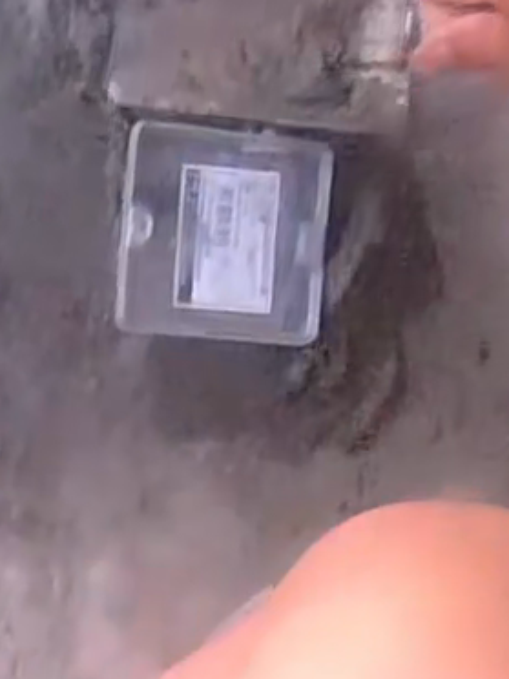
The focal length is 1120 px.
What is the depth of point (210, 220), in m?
0.549
